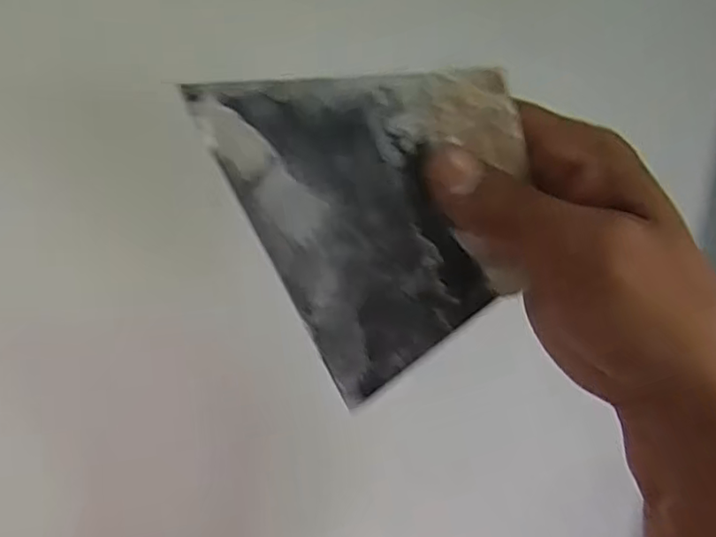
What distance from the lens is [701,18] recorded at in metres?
1.11

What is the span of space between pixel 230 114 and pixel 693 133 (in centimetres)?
120.7

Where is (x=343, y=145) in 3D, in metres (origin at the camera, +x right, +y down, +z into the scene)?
(-0.005, -0.041, 0.204)

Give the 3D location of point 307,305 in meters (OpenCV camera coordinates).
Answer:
(-0.019, 0.014, 0.230)

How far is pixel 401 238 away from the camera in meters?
0.22

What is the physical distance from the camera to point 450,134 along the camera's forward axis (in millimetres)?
206

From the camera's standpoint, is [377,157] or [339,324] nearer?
[377,157]

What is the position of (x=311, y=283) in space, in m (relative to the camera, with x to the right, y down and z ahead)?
(-0.017, 0.005, 0.226)

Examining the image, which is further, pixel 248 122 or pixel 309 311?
pixel 309 311

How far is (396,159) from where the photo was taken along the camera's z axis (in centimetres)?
20.8

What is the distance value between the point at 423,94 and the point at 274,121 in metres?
0.05

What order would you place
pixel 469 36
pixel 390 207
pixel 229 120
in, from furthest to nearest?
pixel 469 36 → pixel 390 207 → pixel 229 120

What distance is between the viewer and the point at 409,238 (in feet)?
0.73

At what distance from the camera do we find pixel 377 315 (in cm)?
23.7

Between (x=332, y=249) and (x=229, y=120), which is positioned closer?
(x=229, y=120)

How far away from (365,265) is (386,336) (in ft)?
0.11

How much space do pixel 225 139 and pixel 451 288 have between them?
0.10m

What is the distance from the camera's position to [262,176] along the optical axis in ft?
0.67

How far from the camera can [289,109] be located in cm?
19.6

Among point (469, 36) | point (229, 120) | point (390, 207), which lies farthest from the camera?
point (469, 36)

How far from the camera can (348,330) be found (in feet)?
0.78

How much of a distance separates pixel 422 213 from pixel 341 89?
5.2 cm

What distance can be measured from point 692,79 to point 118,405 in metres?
1.14
